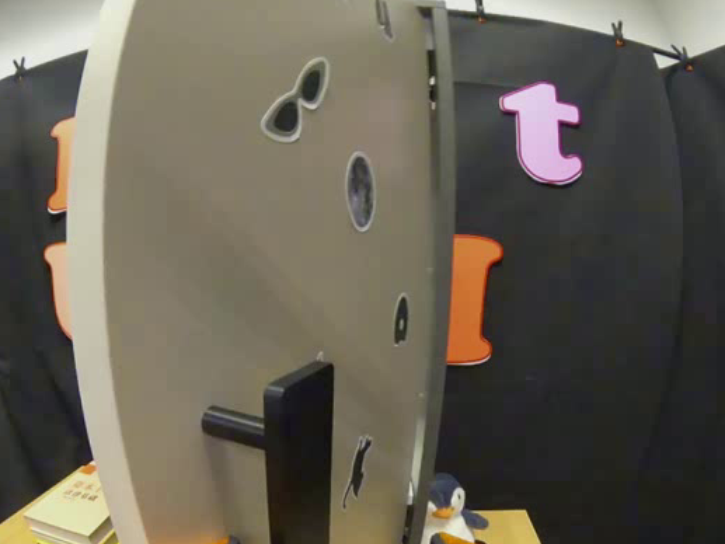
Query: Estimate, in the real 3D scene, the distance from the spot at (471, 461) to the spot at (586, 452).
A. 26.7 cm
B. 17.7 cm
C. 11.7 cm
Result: A
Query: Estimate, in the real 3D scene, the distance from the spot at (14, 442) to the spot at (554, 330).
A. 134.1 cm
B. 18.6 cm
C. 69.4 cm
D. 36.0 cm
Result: A
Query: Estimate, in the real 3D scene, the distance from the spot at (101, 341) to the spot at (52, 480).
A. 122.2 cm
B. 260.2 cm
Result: A
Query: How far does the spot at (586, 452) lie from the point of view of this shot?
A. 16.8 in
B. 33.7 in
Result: B
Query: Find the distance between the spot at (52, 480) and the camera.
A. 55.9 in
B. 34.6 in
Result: B
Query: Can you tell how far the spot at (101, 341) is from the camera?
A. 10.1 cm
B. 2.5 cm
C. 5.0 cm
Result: A
